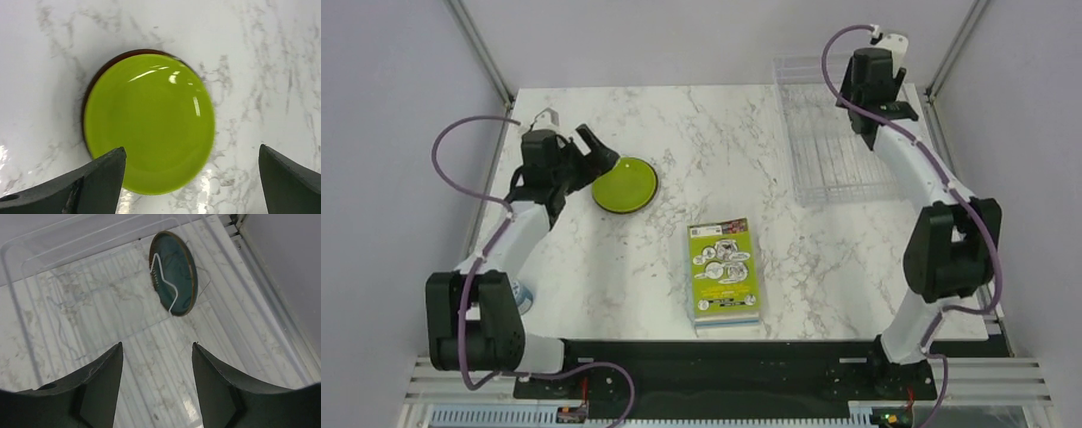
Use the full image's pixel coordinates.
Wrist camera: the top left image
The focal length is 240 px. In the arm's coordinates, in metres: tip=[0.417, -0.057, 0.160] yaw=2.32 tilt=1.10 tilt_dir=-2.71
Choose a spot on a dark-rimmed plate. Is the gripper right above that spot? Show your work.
Dark-rimmed plate: at (92, 91)
Where the gripper would land: (126, 153)
Gap right in the picture: about -0.044 m
Gap up in the picture: about 0.057 m
Picture right, in the arm's axes = (cos(yaw), sin(yaw)) = (cos(2.32), sin(2.32)) = (-0.681, 0.732)
Picture up, in the arm's axes = (-sin(yaw), cos(yaw)) = (-0.732, -0.681)
Move = gap right * picture right + gap up * picture up = -0.044 * (-0.681, 0.732) + 0.057 * (-0.732, -0.681) = (-0.012, -0.071) m
New position = tip + move = (0.417, -0.057) + (-0.012, -0.071) = (0.405, -0.128) m
Distance to move = sqrt((-0.012)^2 + (-0.071)^2) = 0.072 m
Lined up (within 0.02 m)? 0.072 >= 0.02, so no
